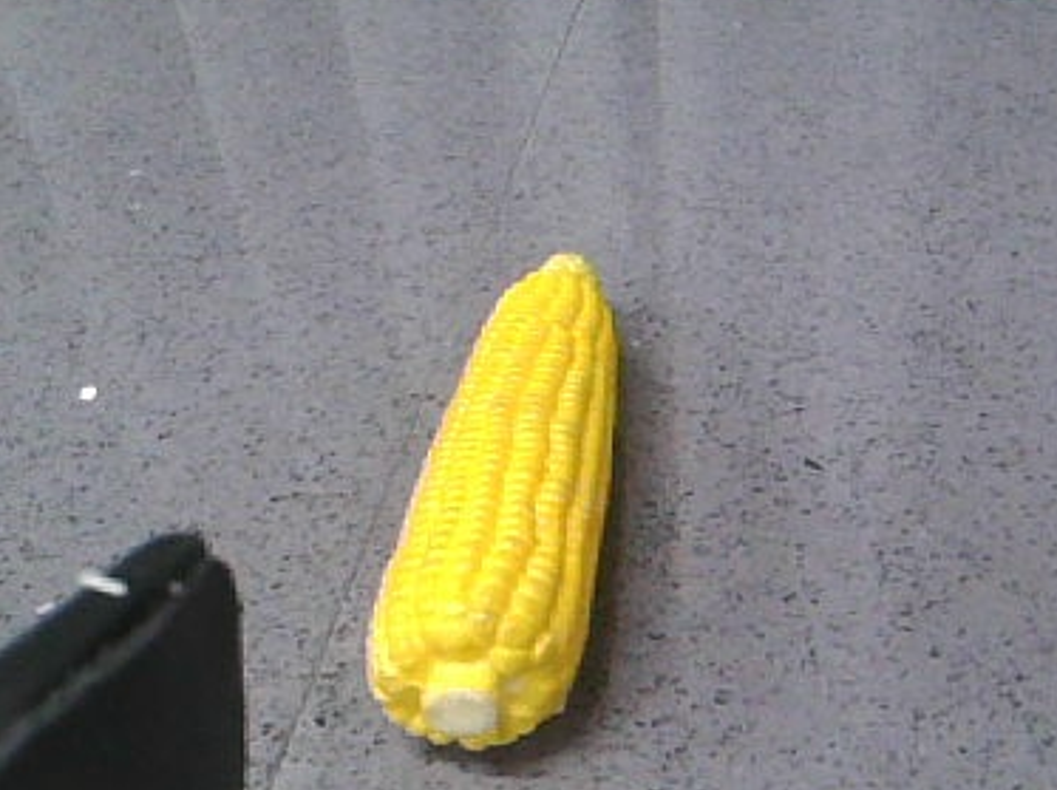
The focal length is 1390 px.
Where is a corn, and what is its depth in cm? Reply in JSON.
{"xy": [483, 613], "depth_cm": 30.3}
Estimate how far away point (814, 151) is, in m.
0.56
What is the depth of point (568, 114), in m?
0.60
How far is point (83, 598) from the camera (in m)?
0.10
